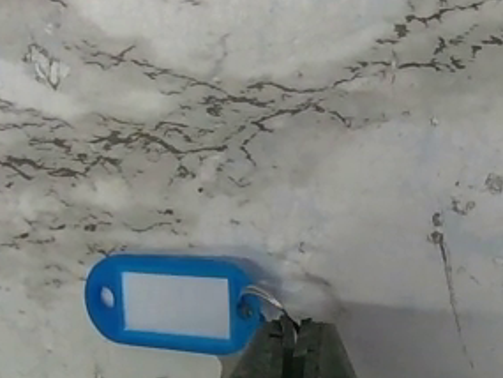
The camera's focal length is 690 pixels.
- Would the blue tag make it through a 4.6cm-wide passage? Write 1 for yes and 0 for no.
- 1
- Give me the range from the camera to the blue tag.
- 16.2cm
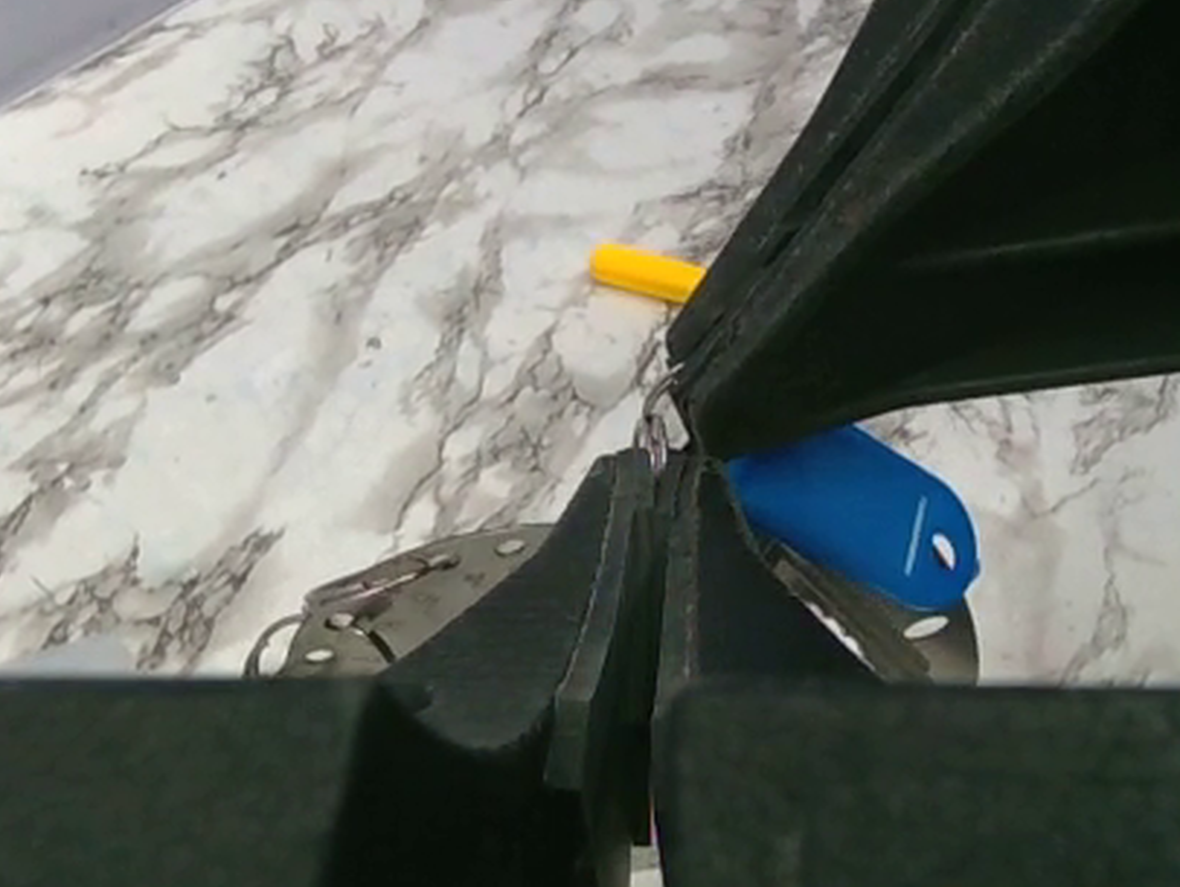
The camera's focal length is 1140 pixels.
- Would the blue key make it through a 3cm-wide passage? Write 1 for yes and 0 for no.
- 1
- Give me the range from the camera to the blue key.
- 15.8cm
